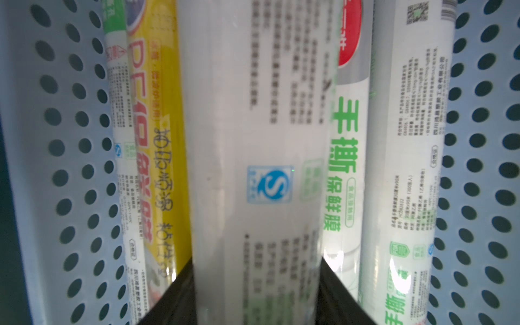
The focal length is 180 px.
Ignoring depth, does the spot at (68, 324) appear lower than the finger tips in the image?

Yes

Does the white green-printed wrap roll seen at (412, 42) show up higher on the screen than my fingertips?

Yes

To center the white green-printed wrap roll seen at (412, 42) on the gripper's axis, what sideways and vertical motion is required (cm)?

Right: 8.9 cm and up: 9.7 cm

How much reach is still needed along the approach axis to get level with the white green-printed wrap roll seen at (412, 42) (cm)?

~5.9 cm

